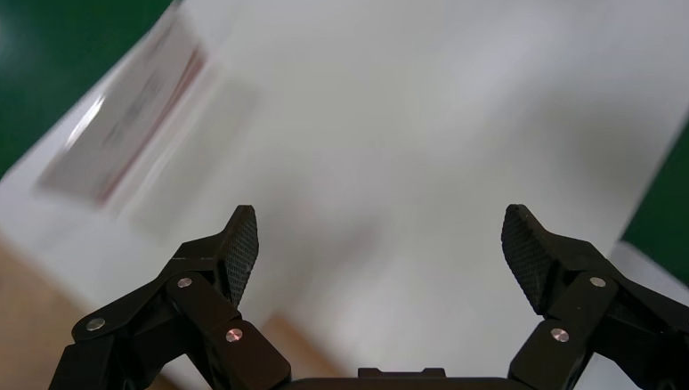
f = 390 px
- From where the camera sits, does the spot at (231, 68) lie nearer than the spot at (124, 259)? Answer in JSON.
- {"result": false}
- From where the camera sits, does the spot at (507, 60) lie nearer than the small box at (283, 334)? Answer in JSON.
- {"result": false}
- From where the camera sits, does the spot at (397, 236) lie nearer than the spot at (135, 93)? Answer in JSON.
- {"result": false}
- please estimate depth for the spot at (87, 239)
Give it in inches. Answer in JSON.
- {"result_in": 13.7}
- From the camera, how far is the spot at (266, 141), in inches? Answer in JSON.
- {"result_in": 15.4}
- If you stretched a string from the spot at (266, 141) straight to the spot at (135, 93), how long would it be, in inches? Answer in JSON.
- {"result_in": 4.8}
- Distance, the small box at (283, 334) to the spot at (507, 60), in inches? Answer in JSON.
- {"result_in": 15.2}
